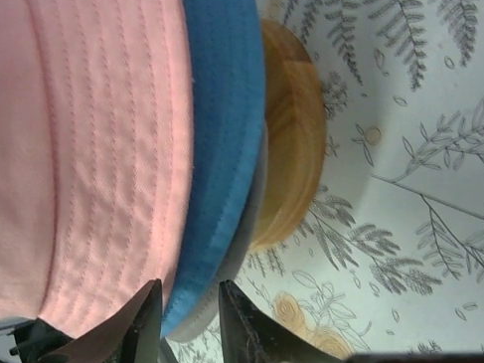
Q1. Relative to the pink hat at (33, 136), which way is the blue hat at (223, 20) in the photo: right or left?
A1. right

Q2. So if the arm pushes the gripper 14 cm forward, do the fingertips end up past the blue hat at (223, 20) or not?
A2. yes

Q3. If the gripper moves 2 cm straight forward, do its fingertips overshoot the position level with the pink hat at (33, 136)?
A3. no

